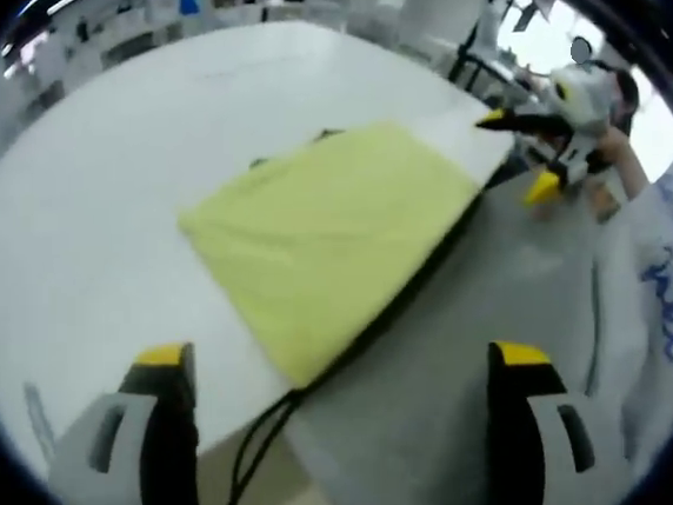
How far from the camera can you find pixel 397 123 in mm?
409

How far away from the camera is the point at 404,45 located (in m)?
2.884

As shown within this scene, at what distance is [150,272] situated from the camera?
20.2 centimetres

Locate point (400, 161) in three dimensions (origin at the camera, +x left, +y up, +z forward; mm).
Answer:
(-95, 133, 345)

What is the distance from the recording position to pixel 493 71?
0.578m

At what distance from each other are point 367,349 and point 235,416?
12.9 centimetres

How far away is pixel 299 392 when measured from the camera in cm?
18.1

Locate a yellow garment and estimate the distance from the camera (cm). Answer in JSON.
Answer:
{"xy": [331, 231], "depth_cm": 26.0}

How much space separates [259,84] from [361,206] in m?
0.367

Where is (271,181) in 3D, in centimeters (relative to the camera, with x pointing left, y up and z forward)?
(7.7, 8.3, 28.1)

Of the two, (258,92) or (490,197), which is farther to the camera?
(258,92)

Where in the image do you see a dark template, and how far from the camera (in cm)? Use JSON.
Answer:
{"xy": [325, 133], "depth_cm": 34.5}

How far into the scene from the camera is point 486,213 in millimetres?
304

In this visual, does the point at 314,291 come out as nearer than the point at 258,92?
Yes

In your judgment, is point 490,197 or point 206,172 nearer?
point 206,172

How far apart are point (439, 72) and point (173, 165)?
2441 mm

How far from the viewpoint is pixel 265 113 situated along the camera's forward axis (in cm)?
35.6

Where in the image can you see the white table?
[107, 201]

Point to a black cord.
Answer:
[267, 451]

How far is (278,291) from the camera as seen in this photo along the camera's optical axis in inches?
8.58

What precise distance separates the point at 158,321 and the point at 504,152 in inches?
27.48
